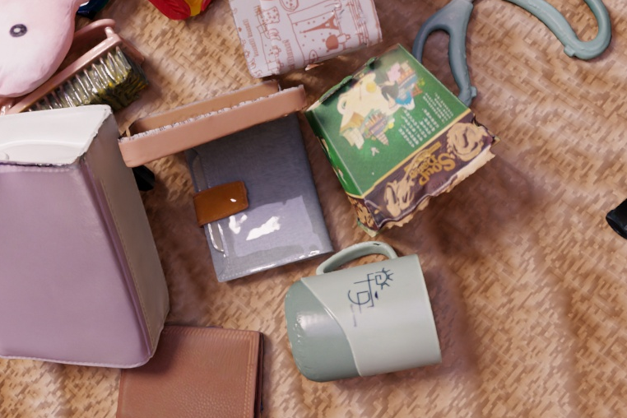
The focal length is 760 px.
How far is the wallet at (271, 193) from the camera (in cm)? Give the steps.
Edge pixels: (239, 131), (276, 267)
Physical size ≈ 11.8 cm
Size in the image = √((276 - 239)² + (267 - 131)²) = 141 px
Distance = focal length × physical size / size in the image = 760 × 11.8 / 141 = 63.6 cm
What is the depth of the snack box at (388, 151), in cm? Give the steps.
Edge pixels: (358, 221), (486, 127)
Physical size ≈ 11.9 cm
Size in the image = √((486 - 358)² + (221 - 127)²) = 159 px
Distance = focal length × physical size / size in the image = 760 × 11.9 / 159 = 56.9 cm
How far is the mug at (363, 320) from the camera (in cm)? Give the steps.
Edge pixels: (286, 326), (429, 297)
Physical size ≈ 11.3 cm
Size in the image = √((429 - 286)² + (326 - 297)²) = 146 px
Distance = focal length × physical size / size in the image = 760 × 11.3 / 146 = 58.8 cm
